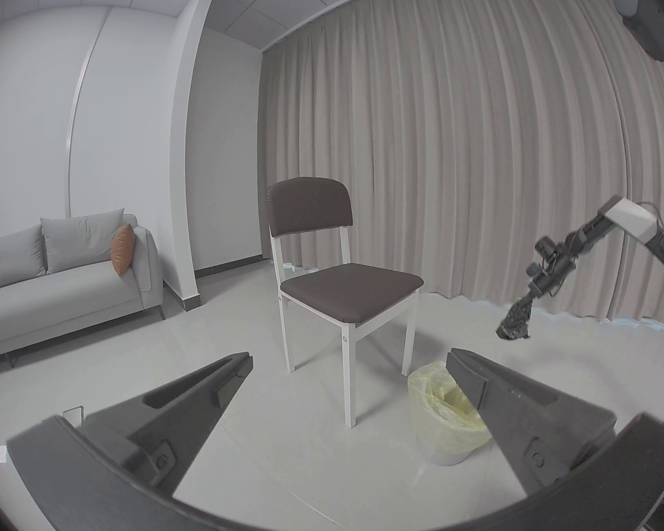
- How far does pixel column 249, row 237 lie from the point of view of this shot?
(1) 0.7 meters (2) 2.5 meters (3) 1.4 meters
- 2
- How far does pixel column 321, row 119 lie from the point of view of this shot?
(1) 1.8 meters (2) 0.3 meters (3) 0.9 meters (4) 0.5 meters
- 1
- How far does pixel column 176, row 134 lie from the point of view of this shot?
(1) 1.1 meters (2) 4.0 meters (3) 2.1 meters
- 1
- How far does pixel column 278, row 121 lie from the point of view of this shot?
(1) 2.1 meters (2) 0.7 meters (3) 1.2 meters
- 1
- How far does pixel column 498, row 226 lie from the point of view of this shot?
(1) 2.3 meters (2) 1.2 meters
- 2
